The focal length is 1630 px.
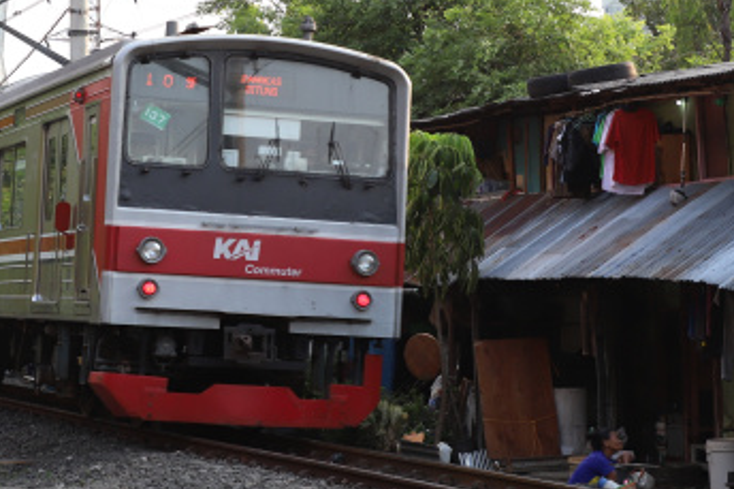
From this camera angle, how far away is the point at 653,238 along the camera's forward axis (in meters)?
14.8

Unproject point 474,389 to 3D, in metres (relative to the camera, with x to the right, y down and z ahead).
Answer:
(1.07, 1.45, 16.50)

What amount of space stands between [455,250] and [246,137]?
3302 millimetres

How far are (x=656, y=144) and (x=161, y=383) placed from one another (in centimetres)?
626

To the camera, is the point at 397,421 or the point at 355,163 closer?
the point at 355,163

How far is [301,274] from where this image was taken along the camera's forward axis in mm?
12778

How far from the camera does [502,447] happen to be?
16.1 metres

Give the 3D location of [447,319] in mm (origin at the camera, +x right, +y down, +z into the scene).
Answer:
(794, 743, 16437)

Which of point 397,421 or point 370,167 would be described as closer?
point 370,167

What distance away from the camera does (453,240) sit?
15371 mm

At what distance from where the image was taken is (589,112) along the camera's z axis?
17085 mm

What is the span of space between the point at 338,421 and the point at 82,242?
8.27 ft

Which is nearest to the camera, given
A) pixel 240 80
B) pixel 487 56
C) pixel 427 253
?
pixel 240 80

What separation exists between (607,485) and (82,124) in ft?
16.2

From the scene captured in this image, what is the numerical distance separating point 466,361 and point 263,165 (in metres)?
6.85

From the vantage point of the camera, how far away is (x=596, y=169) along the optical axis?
1728 centimetres

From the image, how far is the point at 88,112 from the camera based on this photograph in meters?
12.9

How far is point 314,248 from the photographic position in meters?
12.8

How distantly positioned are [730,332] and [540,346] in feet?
9.29

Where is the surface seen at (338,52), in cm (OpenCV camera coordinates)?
(-23, -152, 1284)

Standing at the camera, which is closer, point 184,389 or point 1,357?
point 184,389

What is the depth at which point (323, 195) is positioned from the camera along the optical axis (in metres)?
12.9

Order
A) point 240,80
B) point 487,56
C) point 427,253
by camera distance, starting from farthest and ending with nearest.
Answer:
point 487,56, point 427,253, point 240,80
